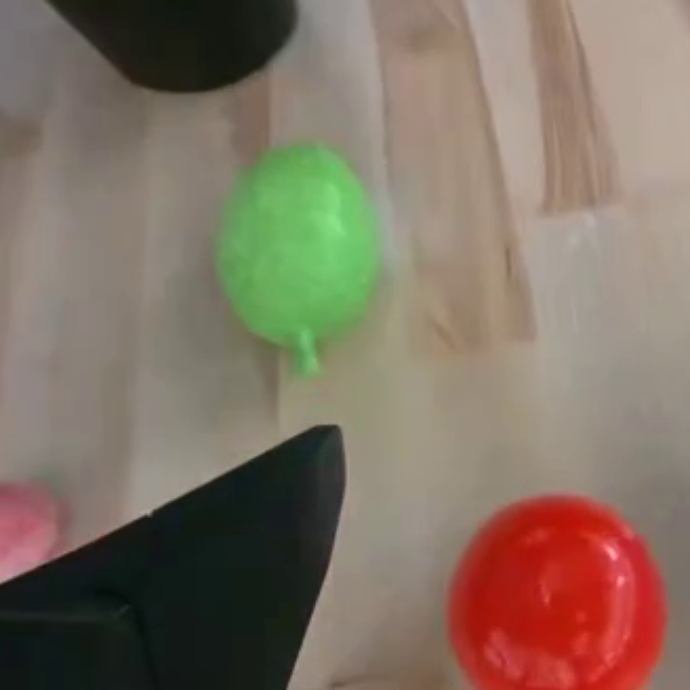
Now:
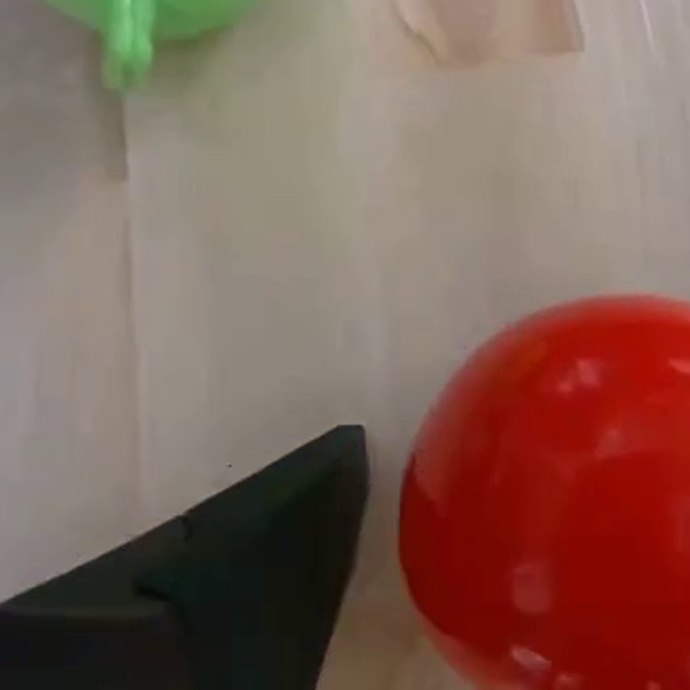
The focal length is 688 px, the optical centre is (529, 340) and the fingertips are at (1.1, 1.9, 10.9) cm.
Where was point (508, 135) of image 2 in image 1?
[495, 391]
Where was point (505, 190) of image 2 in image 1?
[494, 423]
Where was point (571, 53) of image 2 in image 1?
[531, 341]
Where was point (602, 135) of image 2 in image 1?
[549, 389]
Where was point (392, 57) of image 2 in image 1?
[429, 346]
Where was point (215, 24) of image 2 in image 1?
[334, 335]
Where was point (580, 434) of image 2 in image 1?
[533, 567]
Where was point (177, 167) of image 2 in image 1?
[307, 411]
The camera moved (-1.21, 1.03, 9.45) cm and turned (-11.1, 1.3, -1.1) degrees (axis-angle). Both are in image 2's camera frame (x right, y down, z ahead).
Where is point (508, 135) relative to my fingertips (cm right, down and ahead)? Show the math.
Same point in image 1: (495, 391)
Lens distortion: small
With the camera's turn undone = (495, 391) rotated by (11.1, -1.3, 1.1) degrees = (479, 256)
Shift in y = 256 - 135 = 121 px
Pixels from centre = 256 - 340 = -84 px
Depth = (focal length * move down - pixels from centre * move ahead) / shift = (688 * 1.03 - (-84) * 9.45) / 121 = (708.64 - (-793.8)) / 121 = 1502.44 / 121 = 12.4 cm
Right of the camera = (x - centre x) * depth / focal length = (508 - 529) * 12.4 / 688 = -0.4 cm
Down from the camera = (y - centre y) * depth / focal length = (135 - 340) * 12.4 / 688 = -3.7 cm
From the fingertips = (right, down, depth) - fingertips = (-0.4, -3.7, 12.4) - (1.1, 1.9, 10.9) = (-1.5, -5.6, 1.5) cm
Is that point where the fingertips would close? no
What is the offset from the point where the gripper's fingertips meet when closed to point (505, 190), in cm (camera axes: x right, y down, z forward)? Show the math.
Same point in image 1: (494, 423)
Lens distortion: small
With the camera's turn undone = (494, 423) rotated by (11.1, -1.3, 1.1) degrees = (478, 288)
Shift in y = 288 - 190 = 98 px
Pixels from centre = 288 - 340 = -52 px
Depth = (focal length * move down - pixels from centre * move ahead) / shift = (688 * 1.03 - (-52) * 9.45) / 98 = (708.64 - (-491.4)) / 98 = 1200.04 / 98 = 12.2 cm
Right of the camera = (x - centre x) * depth / focal length = (505 - 529) * 12.2 / 688 = -0.4 cm
Down from the camera = (y - centre y) * depth / focal length = (190 - 340) * 12.2 / 688 = -2.7 cm
From the fingertips = (right, down, depth) - fingertips = (-0.4, -2.7, 12.2) - (1.1, 1.9, 10.9) = (-1.5, -4.6, 1.3) cm
Is that point where the fingertips would close? no
